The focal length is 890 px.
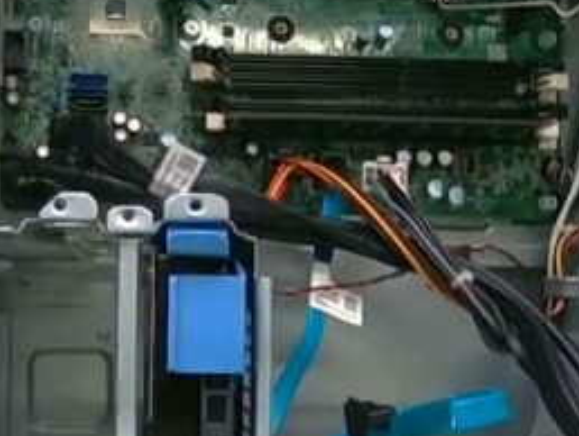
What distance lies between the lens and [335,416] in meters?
0.398

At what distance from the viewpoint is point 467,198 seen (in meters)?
0.399

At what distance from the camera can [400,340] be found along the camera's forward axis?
0.407 meters

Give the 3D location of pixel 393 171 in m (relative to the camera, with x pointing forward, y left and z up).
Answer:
(0.371, -0.041, 0.018)

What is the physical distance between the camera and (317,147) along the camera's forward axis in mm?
386

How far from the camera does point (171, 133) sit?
378 mm

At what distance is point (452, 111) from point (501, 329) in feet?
0.344

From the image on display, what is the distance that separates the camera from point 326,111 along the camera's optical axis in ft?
1.255

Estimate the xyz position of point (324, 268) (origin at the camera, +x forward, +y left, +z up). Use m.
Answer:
(0.341, -0.013, -0.019)

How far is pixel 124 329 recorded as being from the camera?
23.6cm

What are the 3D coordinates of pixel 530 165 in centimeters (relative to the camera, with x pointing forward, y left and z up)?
(40.6, -10.4, 2.2)

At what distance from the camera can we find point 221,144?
0.382 metres

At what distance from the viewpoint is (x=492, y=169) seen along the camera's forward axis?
402mm
